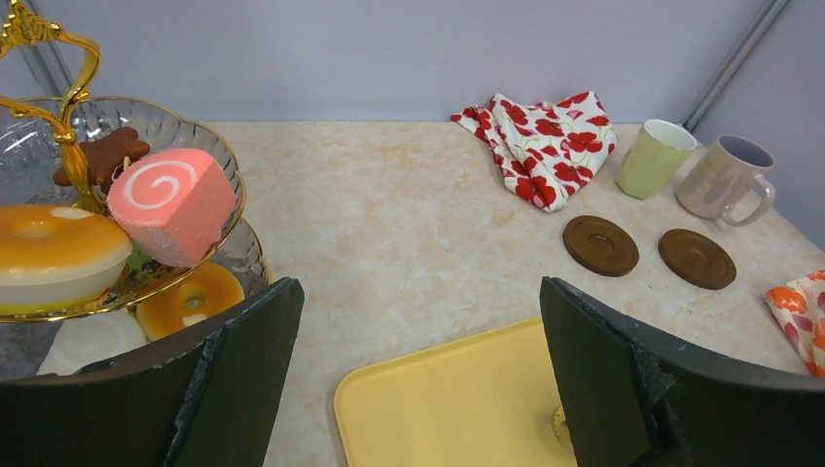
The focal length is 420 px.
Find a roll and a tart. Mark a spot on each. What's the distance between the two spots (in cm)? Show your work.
Roll: pixel (173, 204), depth ≈ 20.8 cm
Tart: pixel (53, 248), depth ≈ 18.1 cm
Difference across the image ≈ 4.3 cm
Depth difference = 20.8 - 18.1 = 2.7 cm
Total distance = sqrt(difference across the image^2 + depth difference^2) = sqrt(4.3^2 + 2.7^2) = 5.1 cm
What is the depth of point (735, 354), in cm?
52.1
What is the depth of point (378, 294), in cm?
49.9
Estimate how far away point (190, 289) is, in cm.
30.5
